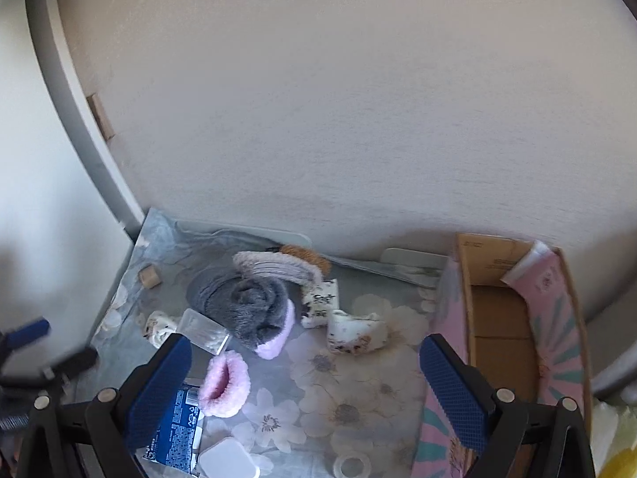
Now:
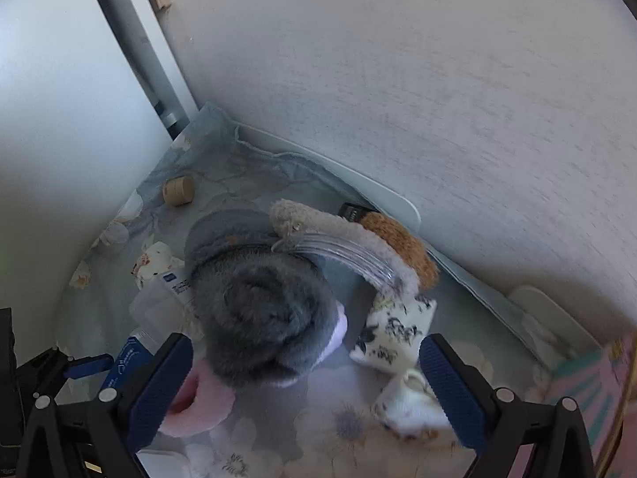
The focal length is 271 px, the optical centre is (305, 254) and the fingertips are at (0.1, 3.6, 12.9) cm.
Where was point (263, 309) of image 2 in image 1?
[254, 296]
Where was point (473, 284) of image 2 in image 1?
[355, 263]
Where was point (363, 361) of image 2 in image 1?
[310, 323]
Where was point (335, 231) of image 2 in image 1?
[269, 259]
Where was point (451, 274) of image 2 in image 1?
[339, 263]
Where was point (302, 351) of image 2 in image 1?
[277, 311]
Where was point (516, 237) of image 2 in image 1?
[363, 227]
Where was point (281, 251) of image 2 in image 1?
[247, 277]
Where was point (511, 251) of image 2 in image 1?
[366, 235]
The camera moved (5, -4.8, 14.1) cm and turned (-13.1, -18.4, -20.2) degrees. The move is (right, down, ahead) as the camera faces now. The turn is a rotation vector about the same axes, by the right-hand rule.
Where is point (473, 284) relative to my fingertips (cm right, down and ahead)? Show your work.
Same point in image 1: (355, 263)
Lens distortion: too large to triangulate
Depth ≈ 18.6 cm
Right of the camera ≈ 13.5 cm
Down from the camera ≈ 2.4 cm
From the fingertips = (right, down, depth) - fingertips = (13.5, 2.4, 18.6) - (0.1, 3.6, 12.9) = (13.4, -1.2, 5.7) cm
Between the fingers? no
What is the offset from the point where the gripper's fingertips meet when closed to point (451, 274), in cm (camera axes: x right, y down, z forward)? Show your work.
Same point in image 1: (339, 263)
Lens distortion: noticeable, but triangulation still works here
With the camera's turn undone = (339, 263) rotated by (13.1, 18.4, 20.2) degrees = (440, 228)
Disparity in y = 228 - 274 = -46 px
Pixels from centre = 228 - 254 = -26 px
Depth = (focal length · move down - pixels from centre · move ahead) / disparity = (271 · (-4.8) - (-26) · 14.1) / (-46) = (-1300.8 - (-366.6)) / (-46) = -934.2 / (-46) = 20.3 cm
Right of the camera ≈ 12.3 cm
Down from the camera ≈ 1.6 cm
From the fingertips = (right, down, depth) - fingertips = (12.3, 1.6, 20.3) - (0.1, 3.6, 12.9) = (12.2, -2.0, 7.4) cm
Between the fingers? no
